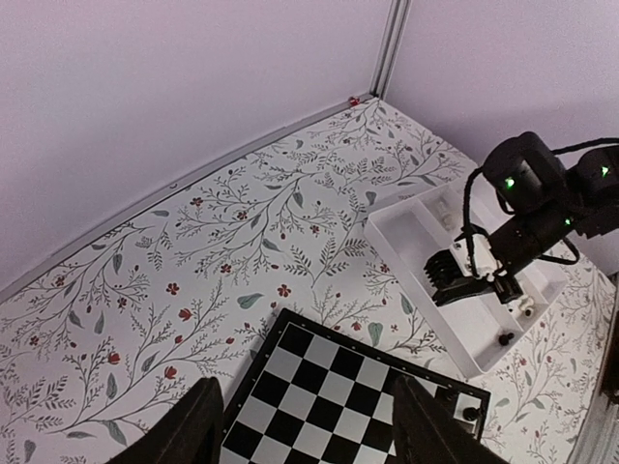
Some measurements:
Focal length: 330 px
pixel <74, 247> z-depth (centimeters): 40.6
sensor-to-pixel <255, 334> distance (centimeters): 36.8
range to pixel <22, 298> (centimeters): 33.9
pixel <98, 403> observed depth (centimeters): 28.6
